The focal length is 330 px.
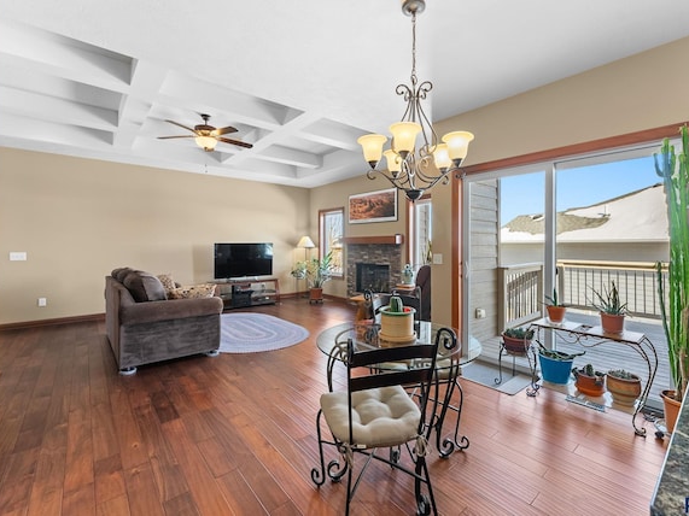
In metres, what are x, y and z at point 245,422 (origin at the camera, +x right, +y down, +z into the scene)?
(-0.71, 1.19, 2.37)

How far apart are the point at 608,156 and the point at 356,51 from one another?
7.11 ft

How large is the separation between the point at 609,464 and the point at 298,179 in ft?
20.4

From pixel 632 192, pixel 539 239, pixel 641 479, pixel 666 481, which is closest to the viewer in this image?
pixel 666 481

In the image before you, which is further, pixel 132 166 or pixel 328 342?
pixel 132 166

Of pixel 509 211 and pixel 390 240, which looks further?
pixel 390 240

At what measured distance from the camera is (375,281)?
252 inches

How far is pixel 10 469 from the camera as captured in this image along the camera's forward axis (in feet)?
6.20

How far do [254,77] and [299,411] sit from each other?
263cm

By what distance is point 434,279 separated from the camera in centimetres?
377

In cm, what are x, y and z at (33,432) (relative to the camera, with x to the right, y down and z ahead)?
(-211, 119, 227)

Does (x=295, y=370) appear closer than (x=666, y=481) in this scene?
No

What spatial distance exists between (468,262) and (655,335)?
5.25ft

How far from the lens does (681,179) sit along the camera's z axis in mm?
1967

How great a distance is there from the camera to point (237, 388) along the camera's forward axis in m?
2.92

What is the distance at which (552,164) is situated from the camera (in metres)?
2.88

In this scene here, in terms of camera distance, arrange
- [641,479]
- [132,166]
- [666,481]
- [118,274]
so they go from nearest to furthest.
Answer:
[666,481] → [641,479] → [118,274] → [132,166]

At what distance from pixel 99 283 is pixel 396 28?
5981 millimetres

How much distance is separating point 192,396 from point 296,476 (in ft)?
4.66

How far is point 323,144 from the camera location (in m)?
4.96

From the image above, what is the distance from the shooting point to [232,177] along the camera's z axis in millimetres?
6770

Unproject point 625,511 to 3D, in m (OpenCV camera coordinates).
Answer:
(1.35, 1.22, 1.52)

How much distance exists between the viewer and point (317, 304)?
6919 millimetres
